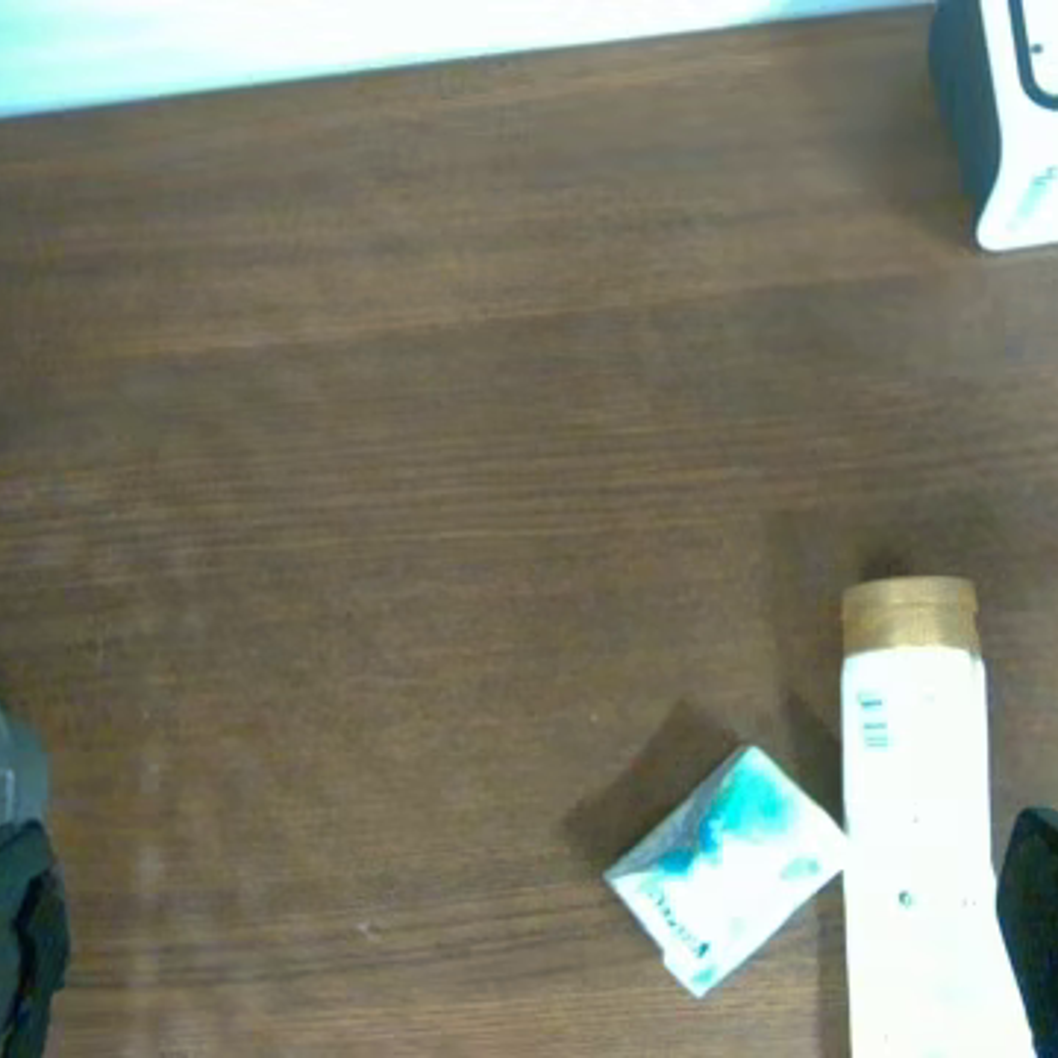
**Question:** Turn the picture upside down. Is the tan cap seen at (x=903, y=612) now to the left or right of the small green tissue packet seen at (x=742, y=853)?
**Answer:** Left.

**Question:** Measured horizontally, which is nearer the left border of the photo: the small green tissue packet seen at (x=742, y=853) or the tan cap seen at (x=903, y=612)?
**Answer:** The small green tissue packet.

